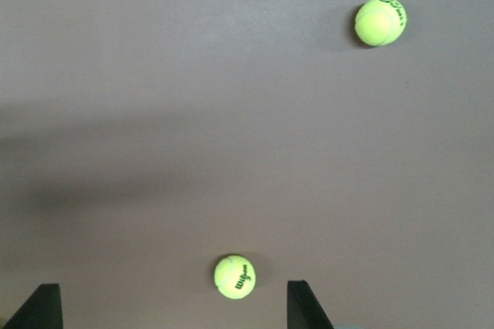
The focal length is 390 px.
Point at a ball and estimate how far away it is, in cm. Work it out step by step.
Pixel: (380, 19)
Edges: (370, 0), (391, 42)
Size in pixels = sqrt((391 - 370)^2 + (42 - 0)^2) = 47 px
Real size ≈ 6.5 cm
Distance = focal length * real size / size in pixels = 390 * 6.5 / 47 = 53.9 cm
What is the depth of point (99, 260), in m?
0.672
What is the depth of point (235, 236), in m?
0.659
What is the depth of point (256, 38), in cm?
58.1
